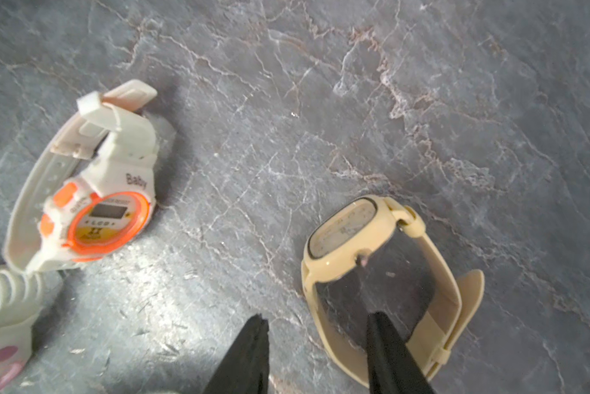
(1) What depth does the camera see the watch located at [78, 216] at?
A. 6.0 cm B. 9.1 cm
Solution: B
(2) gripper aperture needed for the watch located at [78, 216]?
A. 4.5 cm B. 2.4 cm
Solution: A
